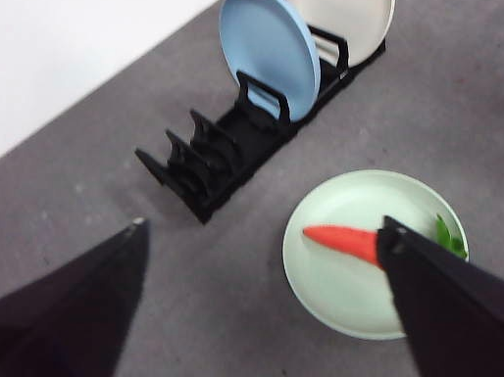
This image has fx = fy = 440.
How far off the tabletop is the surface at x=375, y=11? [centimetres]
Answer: 9.1
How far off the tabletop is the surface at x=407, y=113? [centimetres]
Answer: 0.0
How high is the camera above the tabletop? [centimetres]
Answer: 50.7
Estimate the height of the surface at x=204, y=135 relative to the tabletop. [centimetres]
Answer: 2.9
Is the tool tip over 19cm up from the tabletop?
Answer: Yes
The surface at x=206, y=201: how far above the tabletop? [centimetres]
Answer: 2.3
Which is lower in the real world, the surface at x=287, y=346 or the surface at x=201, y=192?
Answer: surface at x=287, y=346
